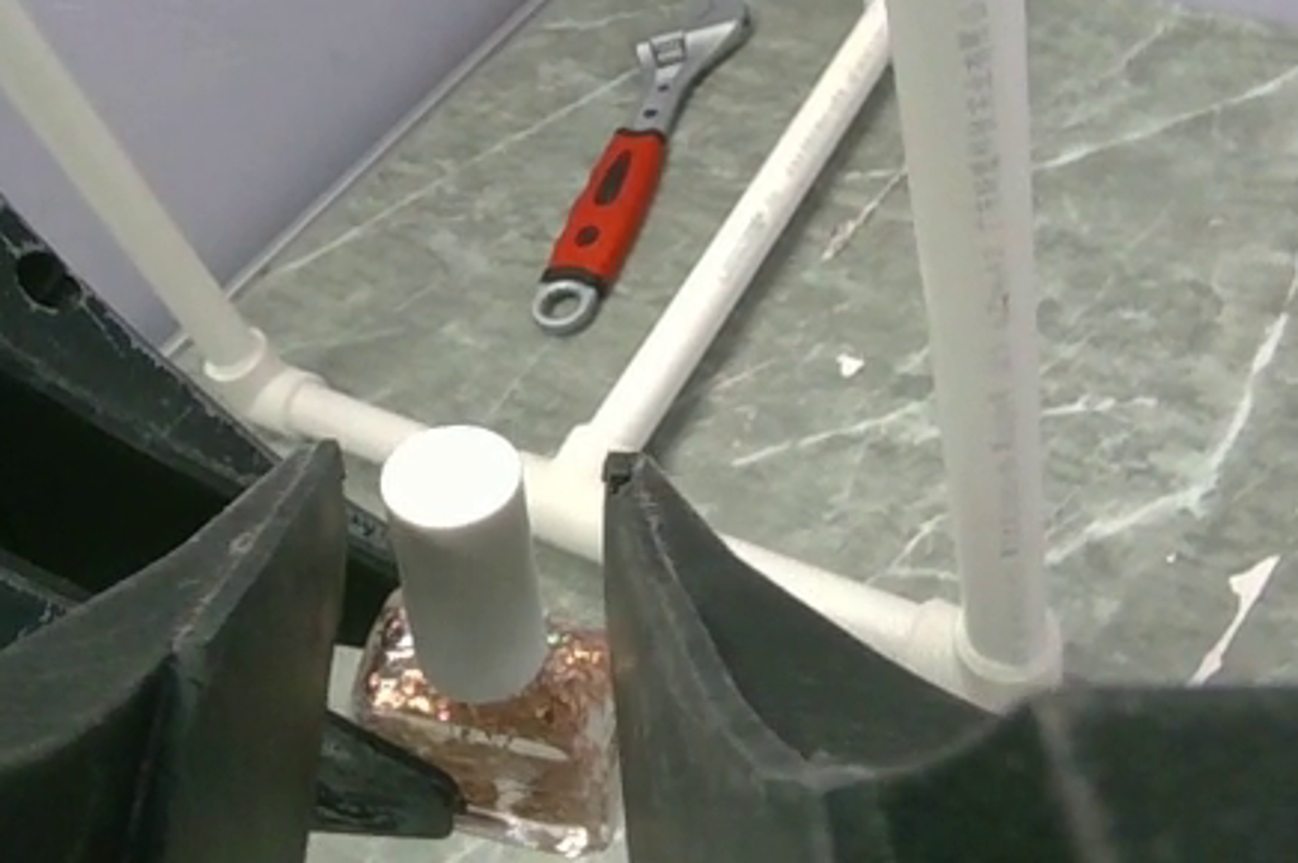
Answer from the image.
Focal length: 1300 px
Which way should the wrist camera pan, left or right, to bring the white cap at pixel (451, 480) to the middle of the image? left
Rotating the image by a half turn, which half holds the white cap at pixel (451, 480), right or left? right
